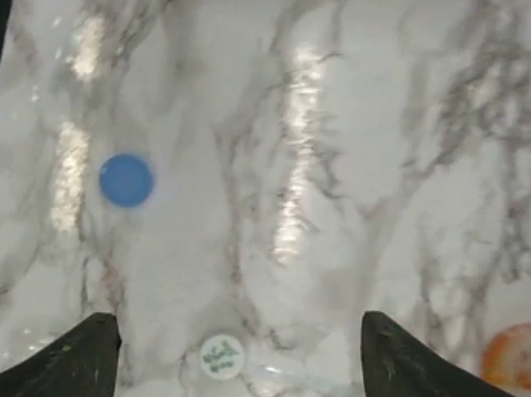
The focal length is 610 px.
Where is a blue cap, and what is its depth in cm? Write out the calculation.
Location: (126, 182)
Endpoints: (99, 180), (153, 180)
Apparent size = 153 - 99 = 54 px
True size: about 3.4 cm
Distance = focal length * true size / apparent size = 610 * 3.4 / 54 = 38.4 cm
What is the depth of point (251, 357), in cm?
38.8
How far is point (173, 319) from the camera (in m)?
0.385
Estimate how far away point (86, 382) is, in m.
0.122
